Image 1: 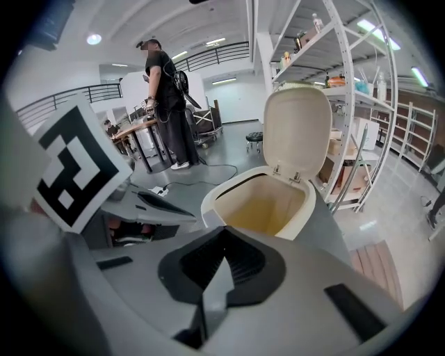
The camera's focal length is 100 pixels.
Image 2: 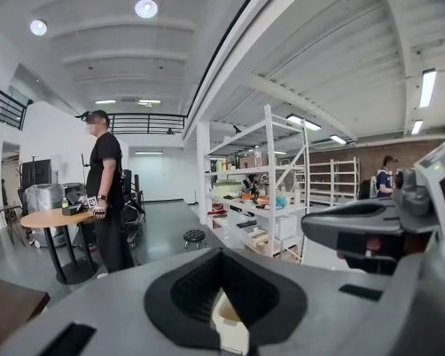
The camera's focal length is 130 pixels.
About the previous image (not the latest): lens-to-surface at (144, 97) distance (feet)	9.2
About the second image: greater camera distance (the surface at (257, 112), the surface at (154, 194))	surface at (154, 194)
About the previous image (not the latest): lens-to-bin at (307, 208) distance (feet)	0.6
